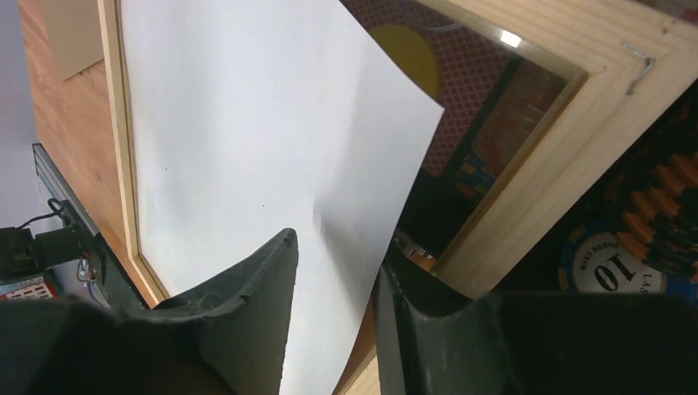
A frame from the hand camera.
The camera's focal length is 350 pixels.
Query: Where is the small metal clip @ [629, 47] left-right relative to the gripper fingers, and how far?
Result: 0.064 metres to the right, approximately.
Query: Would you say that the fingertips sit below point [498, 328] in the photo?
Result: No.
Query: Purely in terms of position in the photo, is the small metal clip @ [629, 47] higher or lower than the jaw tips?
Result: The small metal clip @ [629, 47] is higher in the photo.
